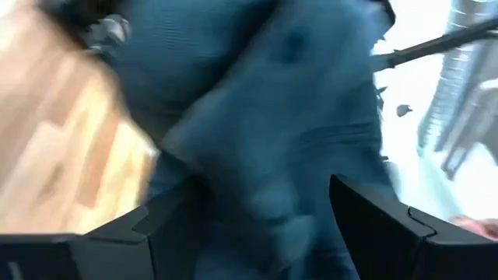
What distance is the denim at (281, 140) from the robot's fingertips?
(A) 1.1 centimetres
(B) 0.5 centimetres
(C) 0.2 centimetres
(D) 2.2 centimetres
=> (D) 2.2 centimetres
